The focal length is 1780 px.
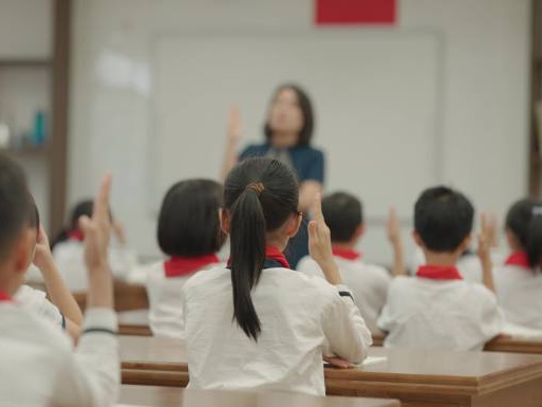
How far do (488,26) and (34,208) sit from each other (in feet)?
27.1

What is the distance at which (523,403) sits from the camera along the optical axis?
3.79m

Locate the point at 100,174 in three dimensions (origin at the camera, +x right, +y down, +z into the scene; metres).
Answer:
(-1.13, -0.19, 11.88)

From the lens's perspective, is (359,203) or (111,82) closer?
(359,203)

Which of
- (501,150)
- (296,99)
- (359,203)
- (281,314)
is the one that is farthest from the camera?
(501,150)

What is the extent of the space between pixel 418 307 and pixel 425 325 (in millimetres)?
54

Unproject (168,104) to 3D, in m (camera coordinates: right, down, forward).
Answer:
(-0.67, -0.65, 11.70)

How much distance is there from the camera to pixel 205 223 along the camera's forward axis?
514cm

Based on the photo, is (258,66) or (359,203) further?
(258,66)

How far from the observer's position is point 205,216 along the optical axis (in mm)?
5120

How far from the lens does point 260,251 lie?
132 inches

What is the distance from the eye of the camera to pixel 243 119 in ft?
37.8

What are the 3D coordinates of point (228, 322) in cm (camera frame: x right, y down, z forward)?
(-8, 22, 335)

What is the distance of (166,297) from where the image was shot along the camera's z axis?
17.0 feet

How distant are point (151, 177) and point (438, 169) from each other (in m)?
1.93

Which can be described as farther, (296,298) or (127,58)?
(127,58)

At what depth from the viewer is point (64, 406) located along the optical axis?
2.21 m

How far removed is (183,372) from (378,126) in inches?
303

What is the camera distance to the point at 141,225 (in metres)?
11.8

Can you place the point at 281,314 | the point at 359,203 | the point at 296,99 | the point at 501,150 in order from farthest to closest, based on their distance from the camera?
1. the point at 501,150
2. the point at 296,99
3. the point at 359,203
4. the point at 281,314

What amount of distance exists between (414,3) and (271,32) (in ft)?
3.15

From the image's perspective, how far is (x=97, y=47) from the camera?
1187 centimetres

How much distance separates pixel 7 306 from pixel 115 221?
8935mm
